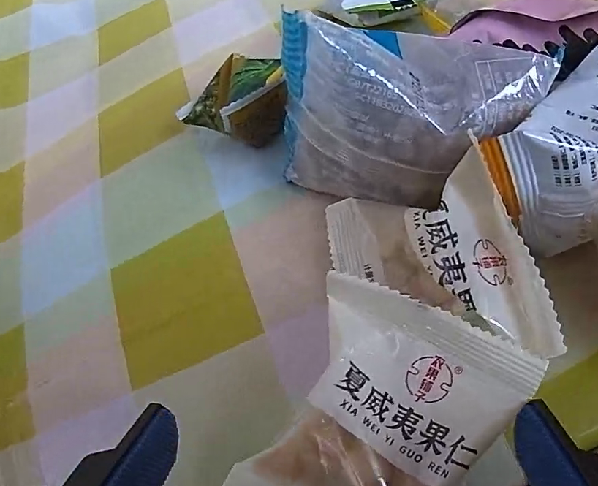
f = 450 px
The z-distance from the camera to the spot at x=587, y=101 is 10.5 cm.
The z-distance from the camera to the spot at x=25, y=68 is 27.2 cm.
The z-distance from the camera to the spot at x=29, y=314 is 18.4 cm.
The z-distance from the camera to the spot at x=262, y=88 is 15.9 cm.
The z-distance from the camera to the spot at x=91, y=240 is 19.4 cm.
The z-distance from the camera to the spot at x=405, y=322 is 10.8 cm.
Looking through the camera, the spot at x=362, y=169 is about 14.0 cm away.
